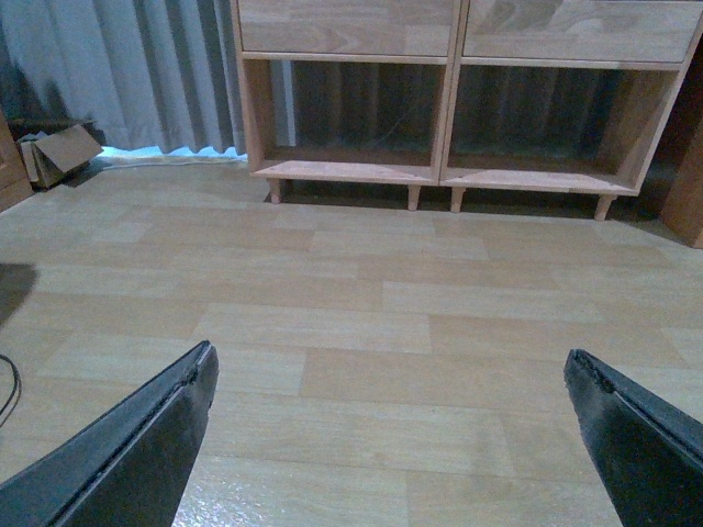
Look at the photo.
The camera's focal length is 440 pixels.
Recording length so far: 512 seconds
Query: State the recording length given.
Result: 512 seconds
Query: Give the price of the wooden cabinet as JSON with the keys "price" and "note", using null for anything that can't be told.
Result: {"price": null, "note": "The price can't be told from the photo."}
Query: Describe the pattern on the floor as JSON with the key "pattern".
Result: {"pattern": "wood-grain planks"}
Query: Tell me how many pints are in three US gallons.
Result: There are 24 US pints in three US gallons.
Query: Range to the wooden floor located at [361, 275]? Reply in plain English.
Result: 108.0 cm.
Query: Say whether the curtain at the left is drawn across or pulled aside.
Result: drawn across
